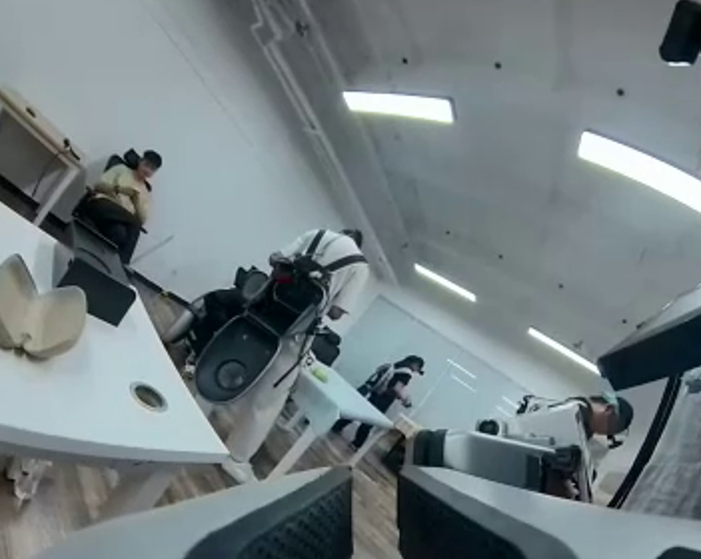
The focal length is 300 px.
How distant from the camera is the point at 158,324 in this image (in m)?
2.674

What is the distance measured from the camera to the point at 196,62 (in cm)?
267.9

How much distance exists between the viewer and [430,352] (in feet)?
16.092

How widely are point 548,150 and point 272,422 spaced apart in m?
3.276

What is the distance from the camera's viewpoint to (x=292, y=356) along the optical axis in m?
1.472

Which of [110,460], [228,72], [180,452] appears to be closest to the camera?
[110,460]

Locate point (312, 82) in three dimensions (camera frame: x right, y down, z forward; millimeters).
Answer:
(-459, -2289, 3255)

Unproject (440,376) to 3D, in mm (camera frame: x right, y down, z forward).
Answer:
(1472, 1579, 4626)

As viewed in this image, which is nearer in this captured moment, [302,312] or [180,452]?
[180,452]

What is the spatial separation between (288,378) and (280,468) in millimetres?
496

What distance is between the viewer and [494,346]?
15.510ft

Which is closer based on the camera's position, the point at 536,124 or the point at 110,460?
the point at 110,460

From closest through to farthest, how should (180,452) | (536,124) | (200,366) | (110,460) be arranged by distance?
1. (110,460)
2. (180,452)
3. (200,366)
4. (536,124)

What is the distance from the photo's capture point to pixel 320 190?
445.8 centimetres

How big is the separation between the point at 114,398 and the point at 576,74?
3.062 metres

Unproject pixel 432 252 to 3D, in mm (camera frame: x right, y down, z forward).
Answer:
(1594, -549, 5792)

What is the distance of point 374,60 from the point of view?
3.100 metres

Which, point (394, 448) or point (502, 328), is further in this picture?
point (502, 328)

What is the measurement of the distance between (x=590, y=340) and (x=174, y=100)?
6.544m

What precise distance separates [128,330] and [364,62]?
3.805m

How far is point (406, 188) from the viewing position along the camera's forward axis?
473.7 cm

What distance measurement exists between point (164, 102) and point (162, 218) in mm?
1234

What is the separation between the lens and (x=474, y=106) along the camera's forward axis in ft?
9.072
